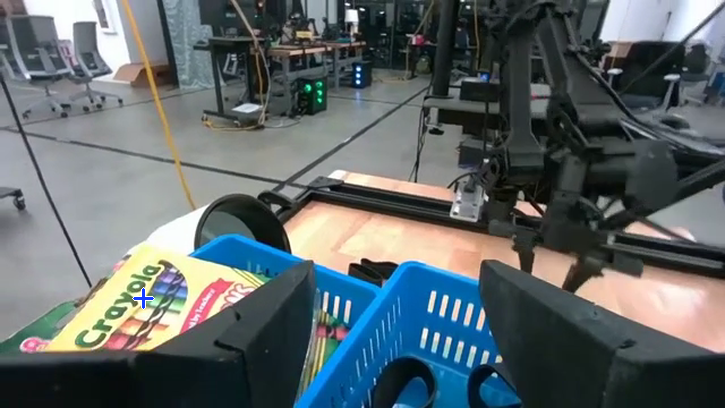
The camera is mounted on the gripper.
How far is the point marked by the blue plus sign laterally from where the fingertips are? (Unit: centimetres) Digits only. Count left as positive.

11

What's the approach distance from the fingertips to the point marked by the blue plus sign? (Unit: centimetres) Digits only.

5

